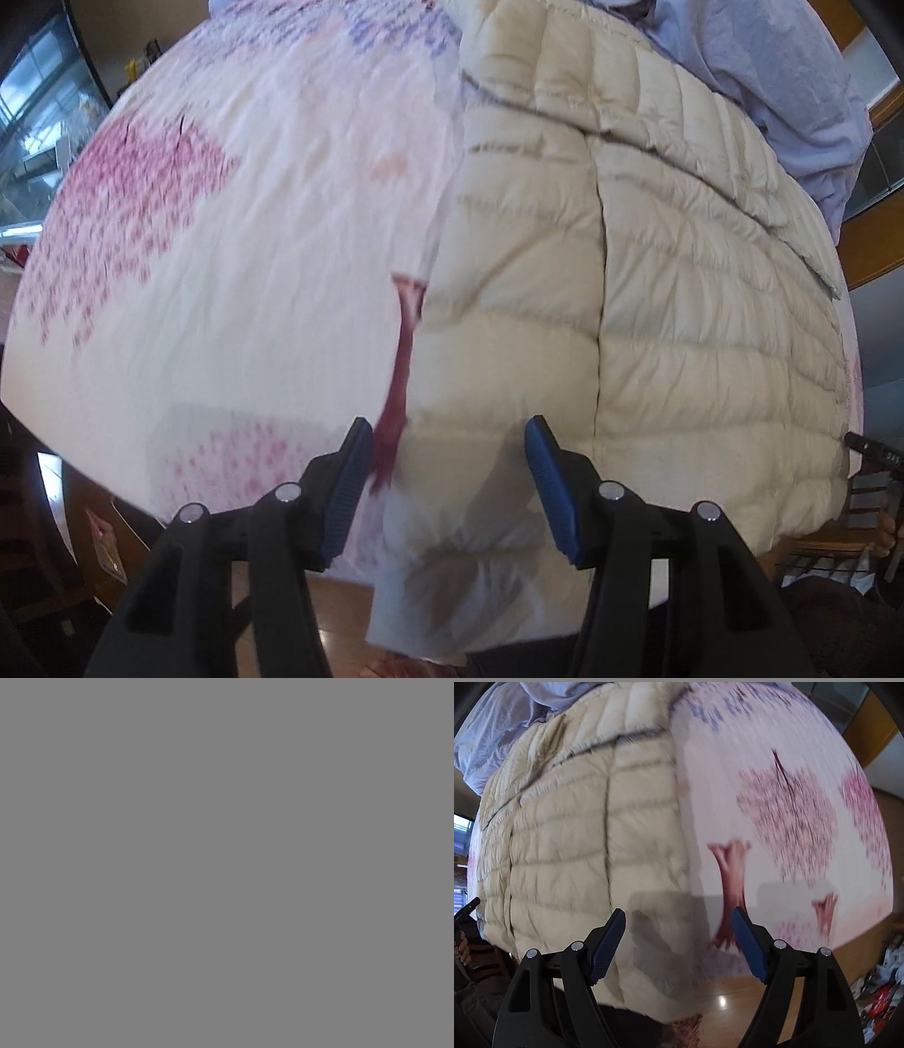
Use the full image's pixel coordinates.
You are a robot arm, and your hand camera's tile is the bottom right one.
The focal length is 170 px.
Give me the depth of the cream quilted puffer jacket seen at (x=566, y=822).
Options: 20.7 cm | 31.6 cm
20.7 cm
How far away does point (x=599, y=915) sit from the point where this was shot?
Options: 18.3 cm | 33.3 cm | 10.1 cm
18.3 cm
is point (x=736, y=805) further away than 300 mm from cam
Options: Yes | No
No
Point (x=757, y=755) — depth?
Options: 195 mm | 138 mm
195 mm
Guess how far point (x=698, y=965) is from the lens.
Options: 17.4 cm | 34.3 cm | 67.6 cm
17.4 cm
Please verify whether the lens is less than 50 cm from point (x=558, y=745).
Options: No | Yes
Yes
